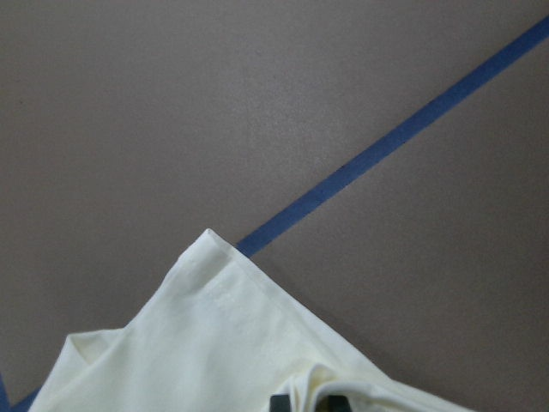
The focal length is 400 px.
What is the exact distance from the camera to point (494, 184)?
0.613ft

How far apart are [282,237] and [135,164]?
0.328ft

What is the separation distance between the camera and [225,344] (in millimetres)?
174

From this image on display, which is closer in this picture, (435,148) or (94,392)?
(94,392)

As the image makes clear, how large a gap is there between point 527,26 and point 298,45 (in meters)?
0.13

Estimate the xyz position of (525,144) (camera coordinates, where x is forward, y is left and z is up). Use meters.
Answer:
(0.192, -0.121, 0.029)

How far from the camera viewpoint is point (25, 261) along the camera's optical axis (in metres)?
0.22

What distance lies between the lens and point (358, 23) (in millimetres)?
241

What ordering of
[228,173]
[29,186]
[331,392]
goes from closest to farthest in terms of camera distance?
[331,392], [228,173], [29,186]

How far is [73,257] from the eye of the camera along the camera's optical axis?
21.4cm

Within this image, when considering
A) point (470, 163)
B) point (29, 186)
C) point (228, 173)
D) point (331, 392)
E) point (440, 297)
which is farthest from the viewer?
point (29, 186)

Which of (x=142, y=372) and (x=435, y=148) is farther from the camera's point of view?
(x=435, y=148)

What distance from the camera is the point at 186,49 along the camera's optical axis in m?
0.26

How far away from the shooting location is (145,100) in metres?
0.25

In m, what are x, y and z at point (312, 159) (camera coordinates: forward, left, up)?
(0.211, -0.020, 0.024)

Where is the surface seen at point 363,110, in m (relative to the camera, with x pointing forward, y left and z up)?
(0.217, -0.048, 0.052)

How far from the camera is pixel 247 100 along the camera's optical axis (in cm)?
23.4

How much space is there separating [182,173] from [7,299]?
0.376 feet

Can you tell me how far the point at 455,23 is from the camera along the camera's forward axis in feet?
0.75

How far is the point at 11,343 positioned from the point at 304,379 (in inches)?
6.03

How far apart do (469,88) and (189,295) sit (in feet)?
0.58

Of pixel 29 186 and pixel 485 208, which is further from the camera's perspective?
pixel 29 186

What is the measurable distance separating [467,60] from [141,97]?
193mm
